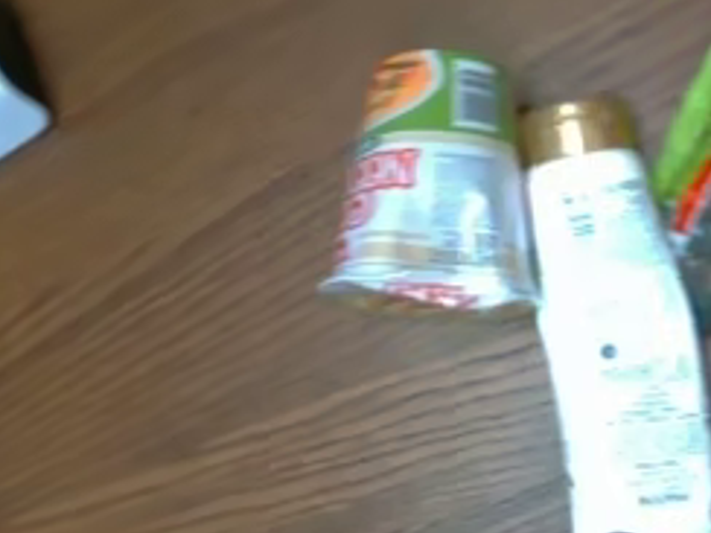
<question>Is pixel column 368, row 237 nearer the camera than pixel column 447, row 39 is? Reply YES or NO.</question>
<answer>YES.</answer>
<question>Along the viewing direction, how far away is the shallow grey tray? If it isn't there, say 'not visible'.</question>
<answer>not visible</answer>
<question>What's the camera depth reading for pixel column 298, row 50?</question>
<answer>516 mm.</answer>
